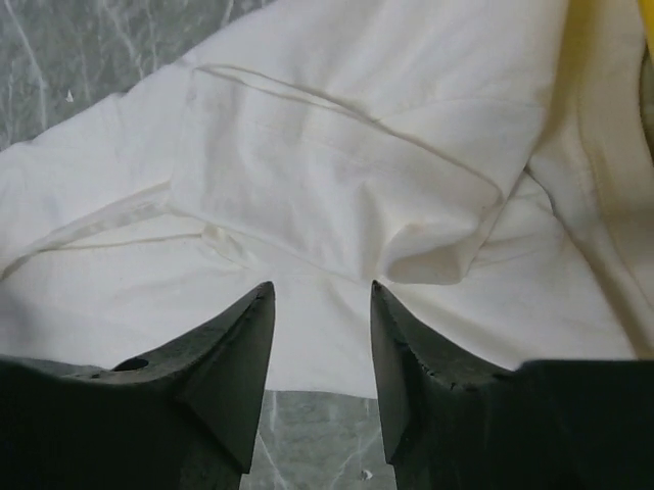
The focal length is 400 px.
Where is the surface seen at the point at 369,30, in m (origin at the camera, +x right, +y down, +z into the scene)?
(0.018, -0.109, 0.204)

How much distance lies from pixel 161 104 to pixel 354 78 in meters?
0.151

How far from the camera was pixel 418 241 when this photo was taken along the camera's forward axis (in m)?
0.212

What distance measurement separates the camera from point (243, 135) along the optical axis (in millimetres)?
239

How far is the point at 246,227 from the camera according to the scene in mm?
237

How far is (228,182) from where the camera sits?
0.241m

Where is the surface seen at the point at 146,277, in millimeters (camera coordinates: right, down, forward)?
(-163, 30, 346)

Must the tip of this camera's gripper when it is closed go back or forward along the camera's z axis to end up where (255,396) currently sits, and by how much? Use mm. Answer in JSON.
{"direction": "back", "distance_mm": 31}

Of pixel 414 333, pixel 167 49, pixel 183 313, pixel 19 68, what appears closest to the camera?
pixel 414 333

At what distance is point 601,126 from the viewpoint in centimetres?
16.7

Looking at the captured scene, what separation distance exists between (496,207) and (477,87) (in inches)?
2.26

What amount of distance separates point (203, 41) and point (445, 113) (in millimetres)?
165

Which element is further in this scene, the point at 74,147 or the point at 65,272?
the point at 65,272

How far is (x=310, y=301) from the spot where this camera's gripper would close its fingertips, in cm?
11.9

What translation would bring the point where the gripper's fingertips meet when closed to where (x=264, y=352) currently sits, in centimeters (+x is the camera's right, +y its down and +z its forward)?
(-1.8, 1.7, -1.8)

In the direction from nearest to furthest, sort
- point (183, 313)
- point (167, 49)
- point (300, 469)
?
point (167, 49) < point (300, 469) < point (183, 313)

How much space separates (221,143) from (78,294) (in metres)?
0.283

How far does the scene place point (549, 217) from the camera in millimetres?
185

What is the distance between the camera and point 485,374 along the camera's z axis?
0.224ft

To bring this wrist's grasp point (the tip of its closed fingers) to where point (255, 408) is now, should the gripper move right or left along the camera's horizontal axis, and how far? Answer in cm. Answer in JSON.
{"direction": "left", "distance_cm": 1.8}

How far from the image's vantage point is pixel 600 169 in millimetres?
171

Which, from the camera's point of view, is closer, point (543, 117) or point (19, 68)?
point (543, 117)

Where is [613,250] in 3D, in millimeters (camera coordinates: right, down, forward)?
(123, 3, 176)

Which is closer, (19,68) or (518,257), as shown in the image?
(518,257)

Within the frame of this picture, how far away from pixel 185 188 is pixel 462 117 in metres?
0.166

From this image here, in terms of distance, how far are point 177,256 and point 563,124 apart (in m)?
0.276

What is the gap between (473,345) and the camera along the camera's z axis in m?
0.218
